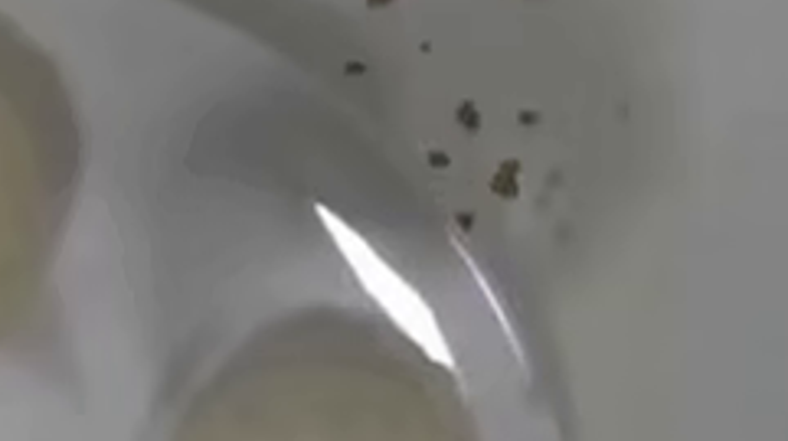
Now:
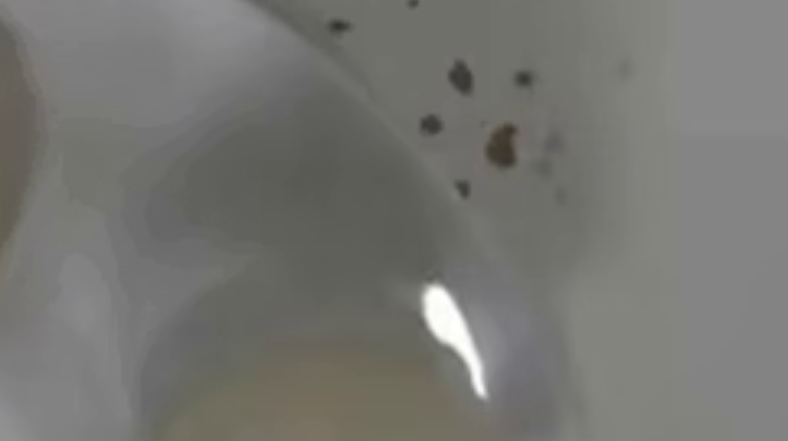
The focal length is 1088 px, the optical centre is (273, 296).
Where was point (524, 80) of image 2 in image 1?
[528, 118]
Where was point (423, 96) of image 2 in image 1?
[432, 133]
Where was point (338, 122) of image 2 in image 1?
[351, 157]
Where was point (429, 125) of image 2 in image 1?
[437, 160]
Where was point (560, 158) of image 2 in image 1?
[561, 190]
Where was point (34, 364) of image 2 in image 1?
[73, 368]
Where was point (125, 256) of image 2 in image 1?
[157, 273]
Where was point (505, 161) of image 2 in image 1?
[508, 193]
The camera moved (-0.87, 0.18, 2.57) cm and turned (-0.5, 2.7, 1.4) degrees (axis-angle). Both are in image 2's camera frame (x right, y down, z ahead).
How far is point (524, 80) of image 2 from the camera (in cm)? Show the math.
Match in image 1: (528, 118)
Lens distortion: small
Without the rotation = (528, 118) rotated by (0.5, -2.7, -1.4) degrees = (470, 105)
Shift in x = 470 - 524 = -54 px
Pixels from centre = 470 - 273 = 197 px
Depth = (focal length · move right - pixels from centre · move ahead) / shift = (1088 · (-0.87) - 197 · 2.57) / (-54) = (-946.56 - 506.29) / (-54) = -1452.85 / (-54) = 26.9 cm
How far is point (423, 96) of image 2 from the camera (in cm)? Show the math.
Match in image 1: (432, 133)
Lens distortion: small
Without the rotation = (432, 133) rotated by (0.5, -2.7, -1.4) degrees = (376, 121)
Shift in x = 376 - 423 = -47 px
Pixels from centre = 376 - 273 = 103 px
Depth = (focal length · move right - pixels from centre · move ahead) / shift = (1088 · (-0.87) - 103 · 2.57) / (-47) = (-946.56 - 264.71) / (-47) = -1211.27 / (-47) = 25.8 cm
